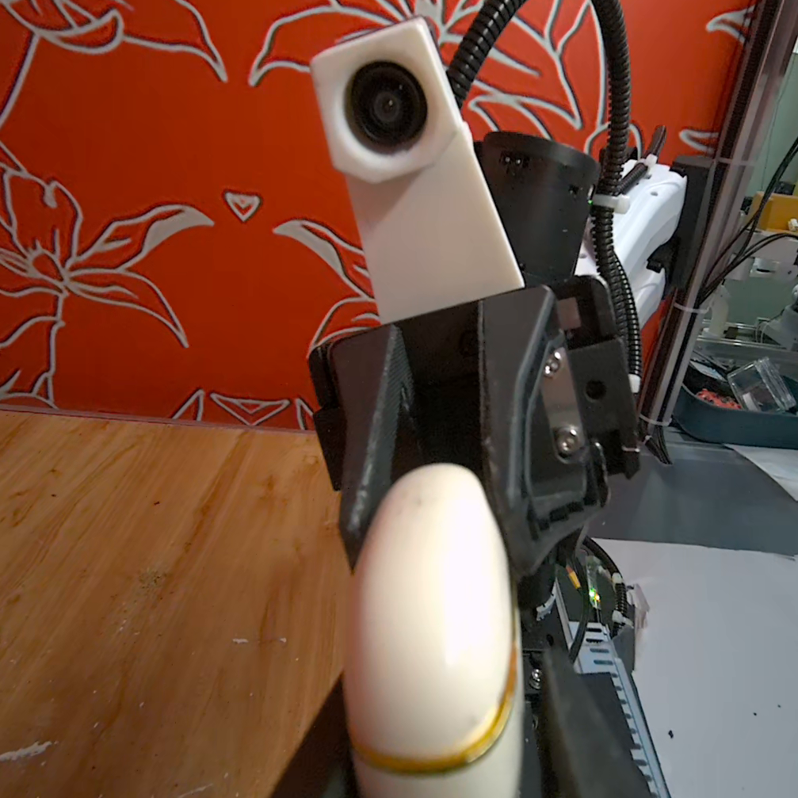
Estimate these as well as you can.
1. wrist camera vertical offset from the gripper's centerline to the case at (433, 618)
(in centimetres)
2.8 cm up
